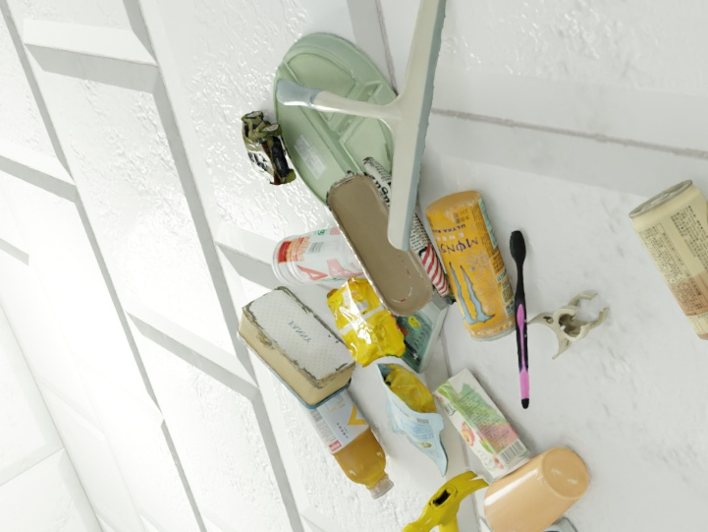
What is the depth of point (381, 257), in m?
0.885
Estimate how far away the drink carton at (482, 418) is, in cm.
103.3
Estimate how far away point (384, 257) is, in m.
0.977
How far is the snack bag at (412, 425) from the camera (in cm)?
112.9
